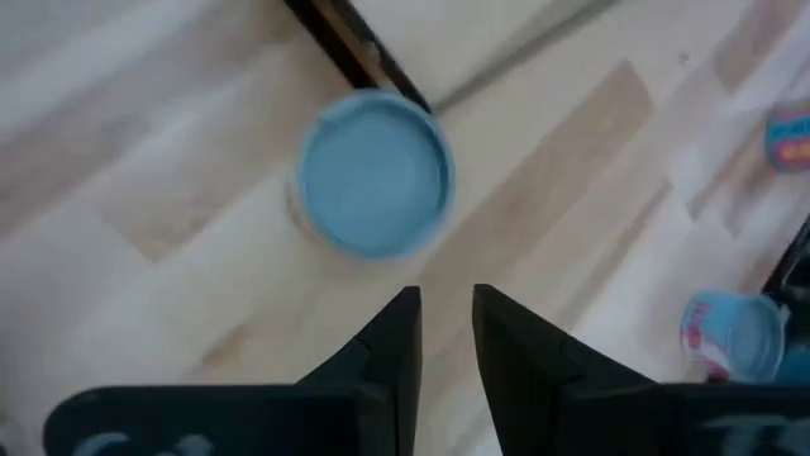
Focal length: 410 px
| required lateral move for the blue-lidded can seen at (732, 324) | right |
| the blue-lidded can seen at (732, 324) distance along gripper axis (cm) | 14.4 |
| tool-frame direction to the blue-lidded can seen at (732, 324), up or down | down |
